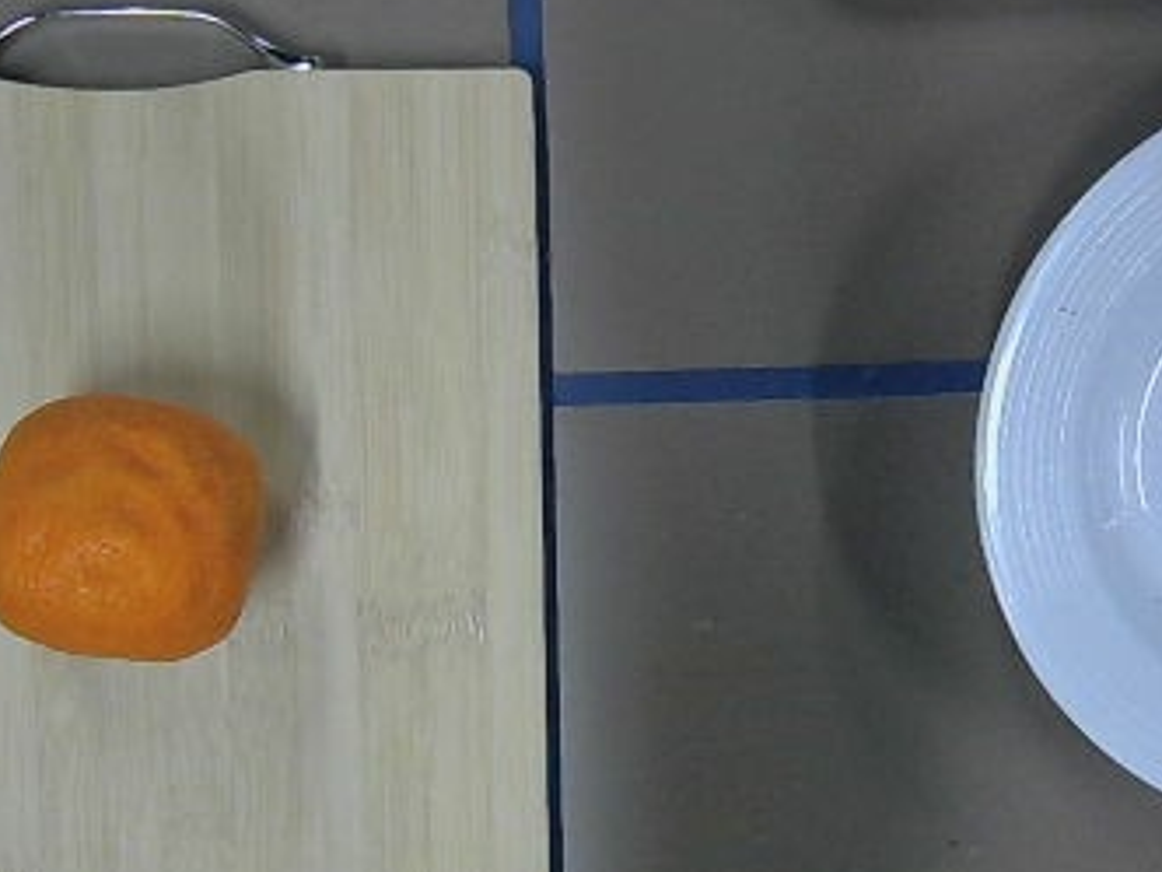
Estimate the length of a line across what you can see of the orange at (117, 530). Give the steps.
Real size ≈ 6.9 cm
Opposite edges: (93, 654), (144, 399)
Size in pixels = √((144 − 93)² + (654 − 399)²) = 260 px
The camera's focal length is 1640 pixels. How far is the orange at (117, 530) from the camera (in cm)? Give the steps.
Depth = focal length × real size ÷ size in pixels = 1640 × 6.9 ÷ 260 = 43.5 cm
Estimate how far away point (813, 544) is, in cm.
50.7
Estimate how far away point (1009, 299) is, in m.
0.501
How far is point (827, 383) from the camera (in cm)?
50.2
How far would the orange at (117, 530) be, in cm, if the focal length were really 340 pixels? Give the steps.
Depth = focal length × real size ÷ size in pixels = 340 × 6.9 ÷ 260 = 9.0 cm
